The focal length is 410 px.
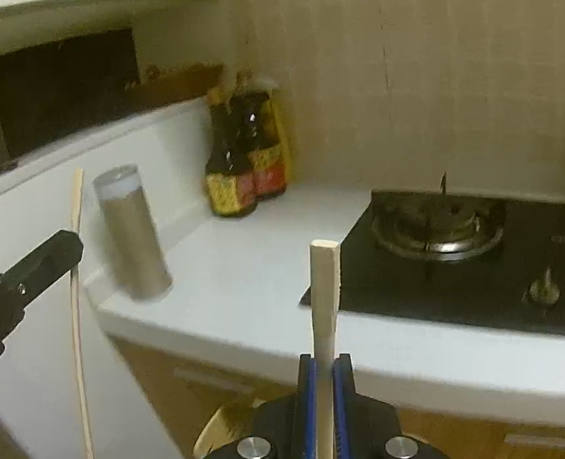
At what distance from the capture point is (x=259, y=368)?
0.468m

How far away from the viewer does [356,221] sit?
71.9 cm

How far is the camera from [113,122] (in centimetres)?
71.6

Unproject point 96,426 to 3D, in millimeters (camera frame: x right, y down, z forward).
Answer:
(-335, 330, 591)

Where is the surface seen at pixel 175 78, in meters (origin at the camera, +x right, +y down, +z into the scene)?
(-0.237, -0.331, 0.818)

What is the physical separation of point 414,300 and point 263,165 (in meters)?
0.482

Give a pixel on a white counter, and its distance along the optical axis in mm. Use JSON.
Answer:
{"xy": [458, 364], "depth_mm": 366}

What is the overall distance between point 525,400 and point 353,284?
0.271 meters

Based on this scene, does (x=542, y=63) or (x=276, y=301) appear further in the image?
(x=542, y=63)

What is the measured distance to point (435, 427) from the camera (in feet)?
1.317

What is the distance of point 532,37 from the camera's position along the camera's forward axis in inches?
24.53

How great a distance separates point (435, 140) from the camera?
815mm

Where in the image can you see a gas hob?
[536, 272]

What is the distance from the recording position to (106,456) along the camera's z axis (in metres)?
0.600

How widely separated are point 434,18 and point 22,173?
2.570 feet

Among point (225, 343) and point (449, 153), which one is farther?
point (449, 153)

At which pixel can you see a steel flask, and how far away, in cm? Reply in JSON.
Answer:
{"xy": [133, 243], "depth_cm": 54.9}

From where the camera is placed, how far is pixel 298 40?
33.74 inches

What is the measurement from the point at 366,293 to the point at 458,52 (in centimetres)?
55.1

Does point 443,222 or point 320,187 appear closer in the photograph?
point 443,222
